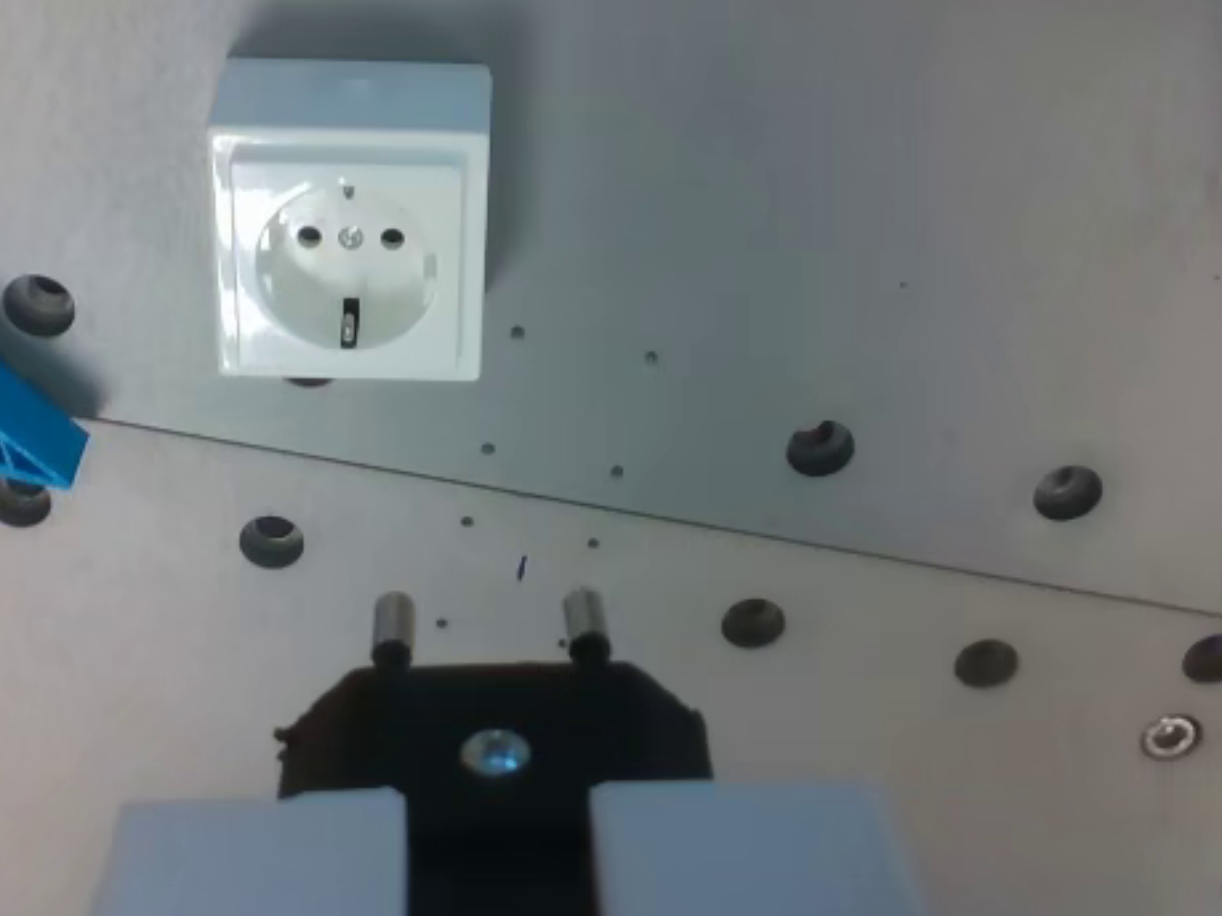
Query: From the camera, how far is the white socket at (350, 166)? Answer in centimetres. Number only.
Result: 33.5
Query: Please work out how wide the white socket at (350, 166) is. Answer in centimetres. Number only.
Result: 5.7
